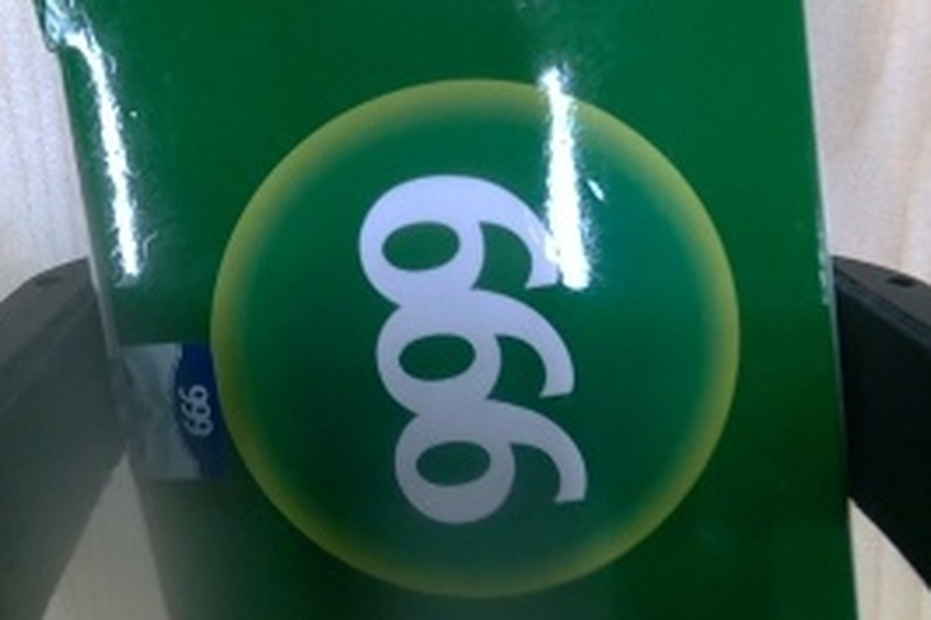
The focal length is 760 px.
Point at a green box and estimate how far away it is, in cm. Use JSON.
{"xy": [449, 155], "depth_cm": 7.7}
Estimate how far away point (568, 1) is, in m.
0.073
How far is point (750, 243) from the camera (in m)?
0.076
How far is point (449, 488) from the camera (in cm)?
8.2
